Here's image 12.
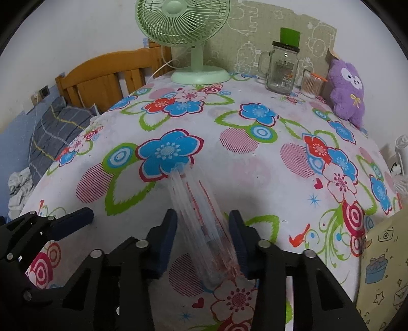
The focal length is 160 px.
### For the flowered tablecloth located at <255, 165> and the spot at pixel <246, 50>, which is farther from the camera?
The spot at pixel <246, 50>.

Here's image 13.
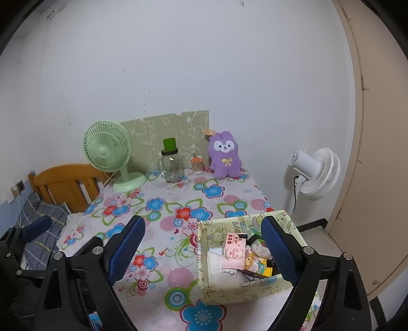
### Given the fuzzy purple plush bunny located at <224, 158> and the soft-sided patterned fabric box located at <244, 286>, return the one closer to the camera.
The soft-sided patterned fabric box.

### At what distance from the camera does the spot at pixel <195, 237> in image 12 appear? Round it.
12 cm.

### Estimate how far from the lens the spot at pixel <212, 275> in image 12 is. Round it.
10 cm.

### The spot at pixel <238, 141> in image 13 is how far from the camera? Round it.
76 cm.

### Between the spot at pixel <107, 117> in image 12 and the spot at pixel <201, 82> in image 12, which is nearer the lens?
The spot at pixel <107, 117> in image 12.

